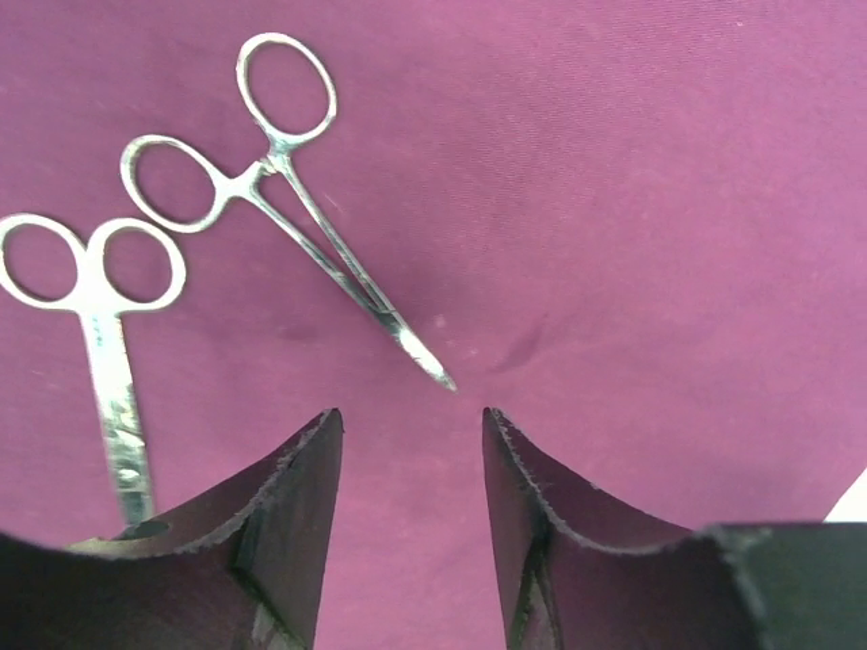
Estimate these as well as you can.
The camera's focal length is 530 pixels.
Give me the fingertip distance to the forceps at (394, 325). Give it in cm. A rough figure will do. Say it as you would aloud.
four centimetres

